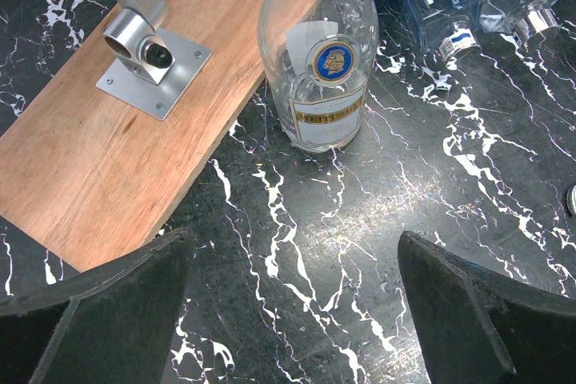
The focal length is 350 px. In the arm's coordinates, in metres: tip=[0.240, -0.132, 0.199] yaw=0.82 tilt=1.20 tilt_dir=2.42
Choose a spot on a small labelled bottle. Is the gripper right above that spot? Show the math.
Small labelled bottle: pixel (319, 34)
Spot straight below the gripper: (311, 276)
Gap right in the image ≈ 0.013 m
Gap up in the image ≈ 0.134 m
Image right, in the arm's axes = (cos(yaw), sin(yaw)) = (cos(0.82), sin(0.82)) = (0.682, 0.731)
Image up, in the arm's axes = (-sin(yaw), cos(yaw)) = (-0.731, 0.682)
Move = gap right · image right + gap up · image up = 0.013 · (0.682, 0.731) + 0.134 · (-0.731, 0.682) = (-0.089, 0.101) m
Goal = tip + move = (0.240, -0.132) + (-0.089, 0.101) = (0.151, -0.031) m
Length of the move = √((-0.089)² + 0.101²) = 0.135 m
Lined up (within 0.02 m)? 0.135 ≥ 0.02, so no
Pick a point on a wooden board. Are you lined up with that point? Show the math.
Wooden board: pixel (88, 171)
Spot straight below the gripper: (311, 276)
Gap right in the image ≈ -0.233 m
Gap up in the image ≈ 0.108 m
Image right, in the arm's axes = (cos(yaw), sin(yaw)) = (cos(0.82), sin(0.82)) = (0.682, 0.731)
Image up, in the arm's axes = (-sin(yaw), cos(yaw)) = (-0.731, 0.682)
Move = gap right · image right + gap up · image up = -0.233 · (0.682, 0.731) + 0.108 · (-0.731, 0.682) = (-0.238, -0.097) m
Goal = tip + move = (0.240, -0.132) + (-0.238, -0.097) = (0.002, -0.229) m
Length of the move = √((-0.238)² + (-0.097)²) = 0.257 m
Lined up (within 0.02 m)? 0.257 ≥ 0.02, so no
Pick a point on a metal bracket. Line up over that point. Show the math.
Metal bracket: pixel (152, 72)
Spot straight below the gripper: (311, 276)
Gap right in the image ≈ -0.163 m
Gap up in the image ≈ 0.207 m
Image right, in the arm's axes = (cos(yaw), sin(yaw)) = (cos(0.82), sin(0.82)) = (0.682, 0.731)
Image up, in the arm's axes = (-sin(yaw), cos(yaw)) = (-0.731, 0.682)
Move = gap right · image right + gap up · image up = -0.163 · (0.682, 0.731) + 0.207 · (-0.731, 0.682) = (-0.262, 0.022) m
Goal = tip + move = (0.240, -0.132) + (-0.262, 0.022) = (-0.022, -0.110) m
Length of the move = √((-0.262)² + 0.022²) = 0.263 m
Lined up to begin with (within 0.02 m)? 0.263 ≥ 0.02, so no
